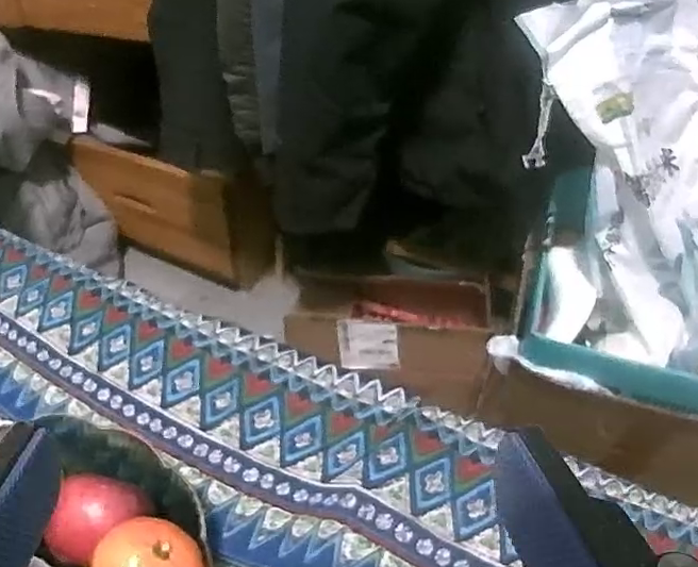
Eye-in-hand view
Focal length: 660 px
Pixel (354,212) is farther from the camera than pixel (443,486) by 28.6 cm.
The distance between the lens and pixel (672,377) is 52.1 cm.
Of pixel (402,39) and pixel (429,161), the camera is closer to pixel (402,39).
The camera sees pixel (574,280) at a depth of 64.3 cm.
